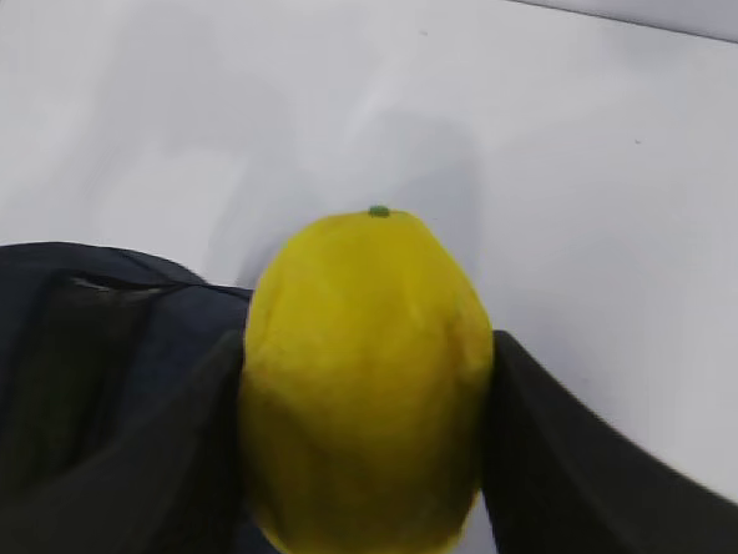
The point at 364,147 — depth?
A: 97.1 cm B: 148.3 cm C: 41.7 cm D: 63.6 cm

C

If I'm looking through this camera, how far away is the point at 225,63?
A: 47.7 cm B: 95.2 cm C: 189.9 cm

A

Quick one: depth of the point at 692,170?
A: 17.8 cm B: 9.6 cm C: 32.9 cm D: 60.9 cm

C

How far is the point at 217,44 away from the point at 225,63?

2.0 cm.

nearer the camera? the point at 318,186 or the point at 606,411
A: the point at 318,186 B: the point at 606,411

B

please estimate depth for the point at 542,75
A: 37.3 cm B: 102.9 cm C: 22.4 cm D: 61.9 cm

A

